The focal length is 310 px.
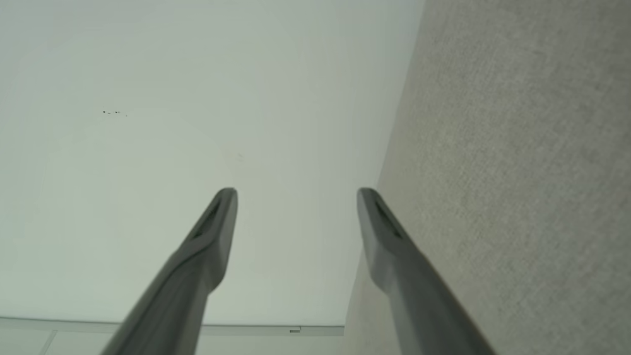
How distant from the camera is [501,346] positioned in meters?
0.192

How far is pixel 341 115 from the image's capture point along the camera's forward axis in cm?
61.0

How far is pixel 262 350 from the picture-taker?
97.9 centimetres

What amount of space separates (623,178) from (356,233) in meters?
0.688

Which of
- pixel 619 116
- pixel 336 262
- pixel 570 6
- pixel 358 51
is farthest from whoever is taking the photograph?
pixel 336 262

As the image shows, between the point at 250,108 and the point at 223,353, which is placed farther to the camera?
the point at 223,353

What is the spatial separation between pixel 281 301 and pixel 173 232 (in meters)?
0.403

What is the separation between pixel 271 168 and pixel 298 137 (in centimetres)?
9.9

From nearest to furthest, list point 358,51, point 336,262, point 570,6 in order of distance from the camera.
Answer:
point 570,6, point 358,51, point 336,262

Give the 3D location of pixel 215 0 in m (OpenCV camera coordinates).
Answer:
(-0.162, -0.289, 0.488)

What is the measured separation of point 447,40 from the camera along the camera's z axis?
27.2cm

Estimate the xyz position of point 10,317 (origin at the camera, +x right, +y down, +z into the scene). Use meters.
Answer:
(-1.029, 0.475, 0.923)

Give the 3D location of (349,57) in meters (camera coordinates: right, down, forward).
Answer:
(0.060, -0.213, 0.549)

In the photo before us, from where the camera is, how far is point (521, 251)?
0.178 metres

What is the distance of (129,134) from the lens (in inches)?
24.46

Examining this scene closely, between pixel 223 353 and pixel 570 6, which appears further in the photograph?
pixel 223 353

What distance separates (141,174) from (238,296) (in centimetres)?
49.2

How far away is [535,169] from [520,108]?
1.50 inches

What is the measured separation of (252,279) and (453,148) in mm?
783

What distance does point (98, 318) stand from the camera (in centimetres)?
101.0

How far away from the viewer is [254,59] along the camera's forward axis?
0.545 metres

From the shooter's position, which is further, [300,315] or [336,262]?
[300,315]

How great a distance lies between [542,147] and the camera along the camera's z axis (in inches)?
6.56
